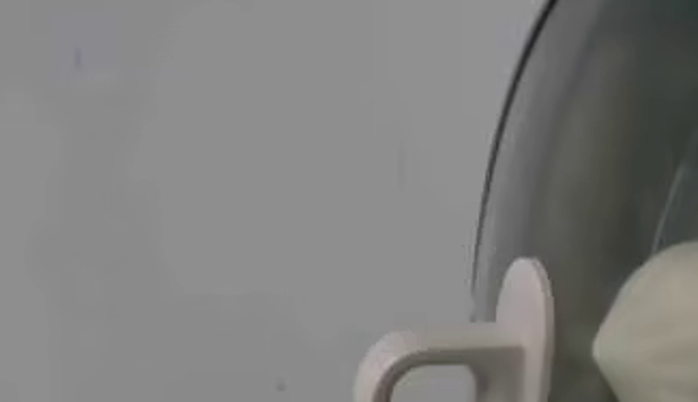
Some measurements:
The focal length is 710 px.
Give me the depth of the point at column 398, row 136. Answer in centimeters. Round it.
Approximately 49 cm.

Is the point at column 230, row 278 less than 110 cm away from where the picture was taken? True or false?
True.

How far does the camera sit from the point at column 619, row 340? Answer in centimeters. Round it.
24 cm.

